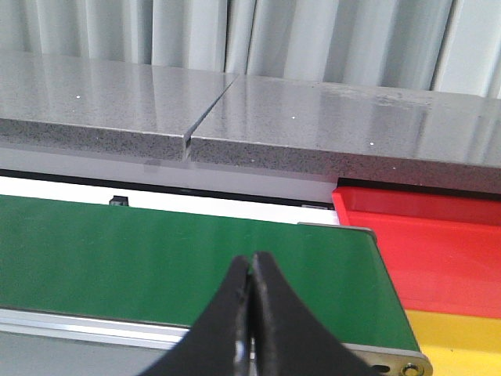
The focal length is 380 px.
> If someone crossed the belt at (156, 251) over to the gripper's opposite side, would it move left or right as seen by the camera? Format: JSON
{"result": "right"}
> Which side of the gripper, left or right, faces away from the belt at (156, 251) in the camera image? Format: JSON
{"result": "right"}
